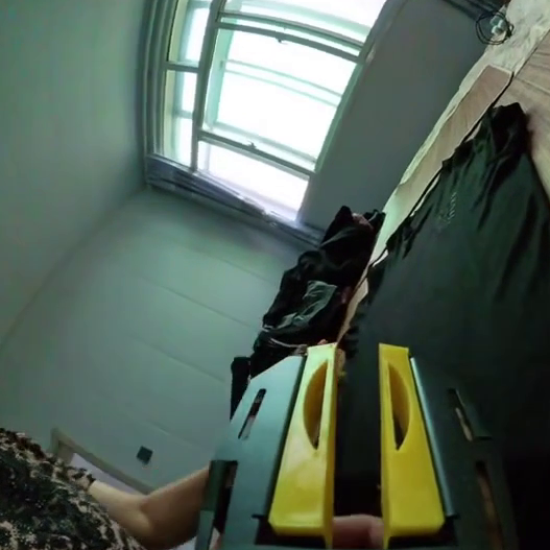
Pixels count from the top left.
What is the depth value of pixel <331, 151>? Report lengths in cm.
297.4 centimeters

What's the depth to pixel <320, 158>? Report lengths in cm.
311.4 centimeters

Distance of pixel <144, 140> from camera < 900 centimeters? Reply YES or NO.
YES

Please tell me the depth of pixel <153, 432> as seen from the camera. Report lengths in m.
2.475 meters

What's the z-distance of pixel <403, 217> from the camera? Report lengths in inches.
42.7 inches

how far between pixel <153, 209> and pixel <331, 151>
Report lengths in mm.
2553 millimeters

